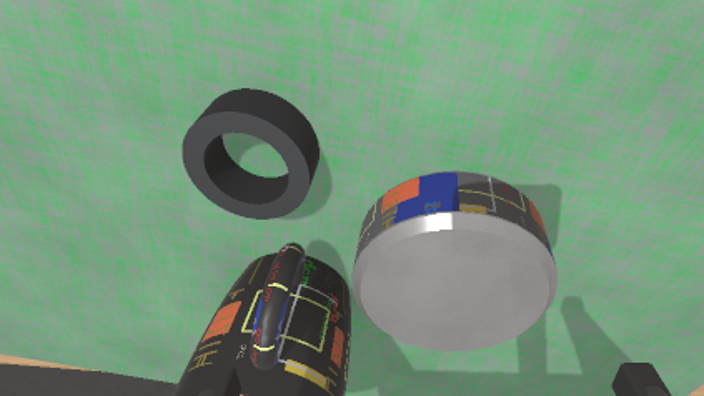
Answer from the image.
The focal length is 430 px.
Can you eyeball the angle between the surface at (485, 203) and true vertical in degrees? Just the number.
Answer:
0
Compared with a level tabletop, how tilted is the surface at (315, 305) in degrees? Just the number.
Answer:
85
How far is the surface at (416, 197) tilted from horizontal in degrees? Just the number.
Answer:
90
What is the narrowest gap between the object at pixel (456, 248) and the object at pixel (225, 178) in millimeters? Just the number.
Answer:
28
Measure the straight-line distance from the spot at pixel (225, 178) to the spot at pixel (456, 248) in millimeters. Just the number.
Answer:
97
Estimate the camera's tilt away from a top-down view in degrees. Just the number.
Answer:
38
